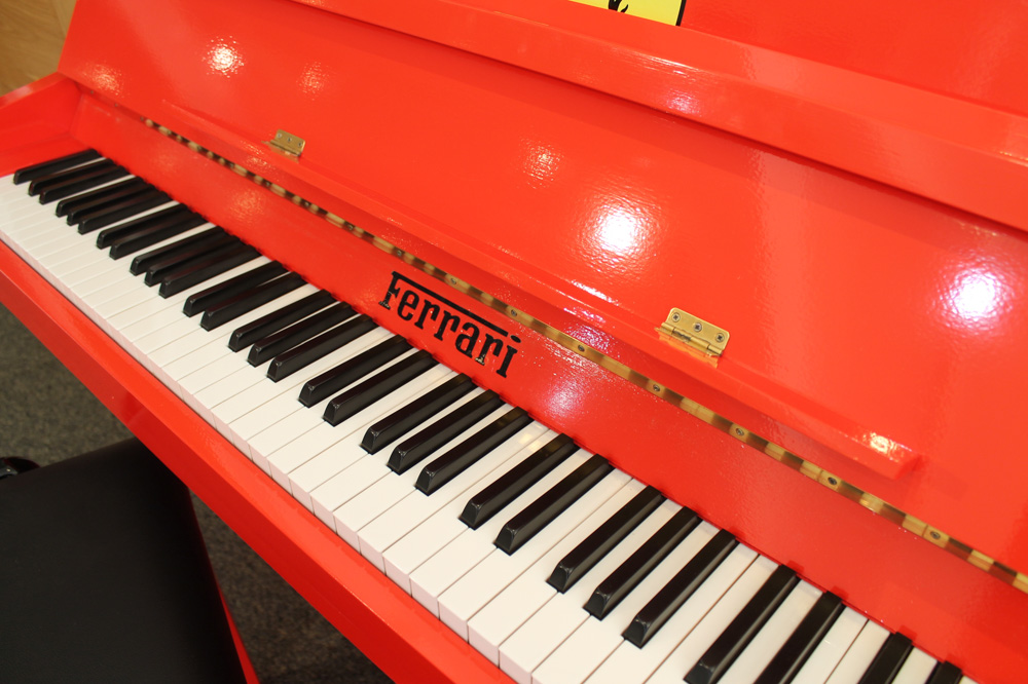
<question>Give me the longest visible dimension of the black piano key at (516, 481). Answer in cm.</question>
<answer>8.8 cm</answer>
<question>I'd like the distance from the camera to the black piano key at (516, 481). Answer in cm.</question>
<answer>62.2 cm</answer>
